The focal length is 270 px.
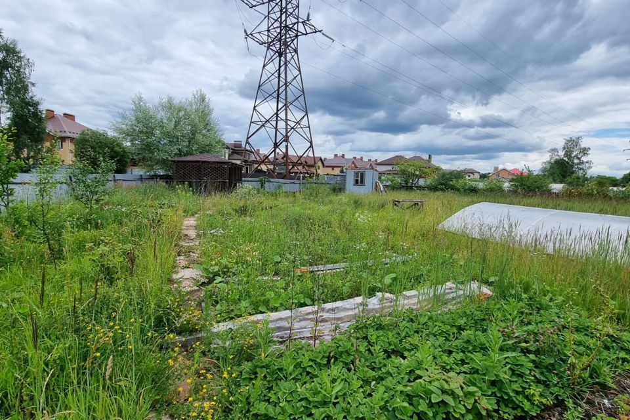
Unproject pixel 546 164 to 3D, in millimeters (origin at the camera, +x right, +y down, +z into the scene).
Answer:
(33207, -6529, 38344)

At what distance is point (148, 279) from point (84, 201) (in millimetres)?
4043

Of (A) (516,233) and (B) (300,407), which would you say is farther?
(A) (516,233)

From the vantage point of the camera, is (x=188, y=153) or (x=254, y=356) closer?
(x=254, y=356)

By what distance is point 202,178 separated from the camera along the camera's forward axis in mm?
13039

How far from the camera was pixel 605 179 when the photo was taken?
15062 millimetres

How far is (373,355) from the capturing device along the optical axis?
5.14 feet

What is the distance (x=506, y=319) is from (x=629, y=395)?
62cm

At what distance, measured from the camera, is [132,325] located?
1.70 metres

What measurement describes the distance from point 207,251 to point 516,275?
344 cm

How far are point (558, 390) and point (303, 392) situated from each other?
131 centimetres

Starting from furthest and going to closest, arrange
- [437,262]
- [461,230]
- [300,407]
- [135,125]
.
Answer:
1. [135,125]
2. [461,230]
3. [437,262]
4. [300,407]

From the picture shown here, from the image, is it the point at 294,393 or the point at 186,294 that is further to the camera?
the point at 186,294

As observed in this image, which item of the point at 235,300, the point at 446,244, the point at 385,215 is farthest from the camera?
the point at 385,215

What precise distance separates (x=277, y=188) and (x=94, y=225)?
9.16 meters

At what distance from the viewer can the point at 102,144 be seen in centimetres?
2316

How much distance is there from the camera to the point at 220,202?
7.29 meters

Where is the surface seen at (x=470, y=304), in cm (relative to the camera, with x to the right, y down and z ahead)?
(129, 78, 221)

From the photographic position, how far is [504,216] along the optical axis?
4.75 meters

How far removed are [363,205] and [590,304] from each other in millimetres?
6376

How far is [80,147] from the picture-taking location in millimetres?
22891

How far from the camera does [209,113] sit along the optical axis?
21406 millimetres

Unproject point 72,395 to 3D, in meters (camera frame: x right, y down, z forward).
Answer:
(-1.10, 0.84, 1.22)
